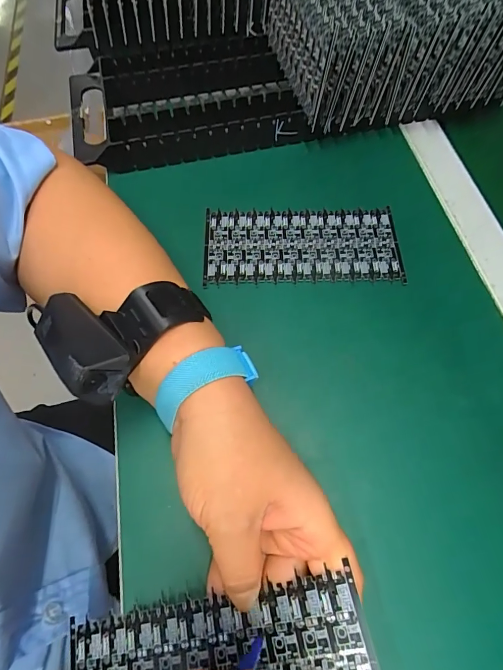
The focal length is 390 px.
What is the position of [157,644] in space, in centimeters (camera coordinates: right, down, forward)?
(-5.0, 16.6, 20.6)

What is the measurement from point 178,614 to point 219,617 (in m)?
0.024

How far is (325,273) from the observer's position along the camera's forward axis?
0.317 metres

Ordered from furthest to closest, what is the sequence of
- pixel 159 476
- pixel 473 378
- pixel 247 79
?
pixel 247 79 → pixel 473 378 → pixel 159 476

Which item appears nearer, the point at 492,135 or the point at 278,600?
the point at 278,600

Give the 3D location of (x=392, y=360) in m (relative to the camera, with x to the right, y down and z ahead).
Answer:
(0.105, 0.019, 0.289)

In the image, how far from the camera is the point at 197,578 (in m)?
0.228

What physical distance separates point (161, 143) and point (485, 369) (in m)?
0.334

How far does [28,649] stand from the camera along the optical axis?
22.4 centimetres

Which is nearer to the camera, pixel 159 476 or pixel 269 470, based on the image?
pixel 269 470

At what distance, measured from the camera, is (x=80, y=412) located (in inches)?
21.05

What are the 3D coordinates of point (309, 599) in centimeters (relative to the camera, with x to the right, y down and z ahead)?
(2.9, 13.2, 19.2)

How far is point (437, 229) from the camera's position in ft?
1.143

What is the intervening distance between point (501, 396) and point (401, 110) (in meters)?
0.282

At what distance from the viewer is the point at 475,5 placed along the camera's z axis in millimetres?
308

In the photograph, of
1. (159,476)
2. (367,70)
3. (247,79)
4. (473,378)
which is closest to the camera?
(159,476)

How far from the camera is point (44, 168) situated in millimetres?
256

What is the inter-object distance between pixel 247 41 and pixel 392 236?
0.282 meters

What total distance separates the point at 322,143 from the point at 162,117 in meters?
0.160

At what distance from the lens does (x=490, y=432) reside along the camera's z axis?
0.266m

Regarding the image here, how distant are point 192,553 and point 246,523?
8.0cm

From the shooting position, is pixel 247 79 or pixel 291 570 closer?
pixel 291 570

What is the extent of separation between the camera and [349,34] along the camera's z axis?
310 mm
